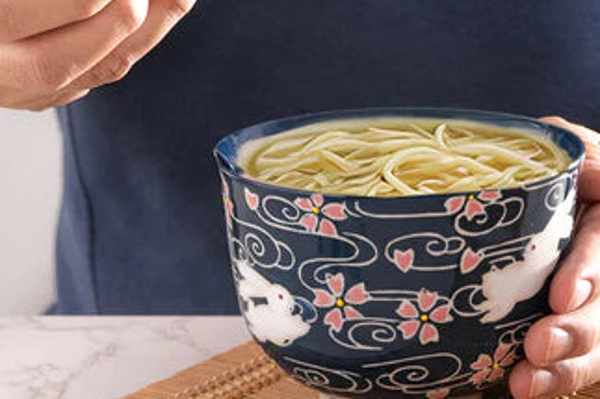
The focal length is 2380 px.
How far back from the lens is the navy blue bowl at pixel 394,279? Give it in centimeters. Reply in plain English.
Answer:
Relative to the camera, the navy blue bowl at pixel 394,279 sits at a depth of 81 cm.
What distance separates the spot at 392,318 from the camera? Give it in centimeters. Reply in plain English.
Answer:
The distance between the lens and the spot at 392,318 is 81 cm.
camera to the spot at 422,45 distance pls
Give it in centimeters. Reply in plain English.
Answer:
The spot at 422,45 has a depth from the camera of 123 cm.
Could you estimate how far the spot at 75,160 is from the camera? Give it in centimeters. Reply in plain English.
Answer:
The spot at 75,160 appears at a camera distance of 128 cm.
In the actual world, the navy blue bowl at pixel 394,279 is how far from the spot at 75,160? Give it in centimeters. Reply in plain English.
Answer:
In the real scene, the navy blue bowl at pixel 394,279 and the spot at 75,160 are separated by 51 cm, point to point.
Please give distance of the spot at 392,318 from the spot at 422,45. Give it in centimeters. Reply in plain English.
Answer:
Measured point to point, the spot at 392,318 and the spot at 422,45 are 44 cm apart.
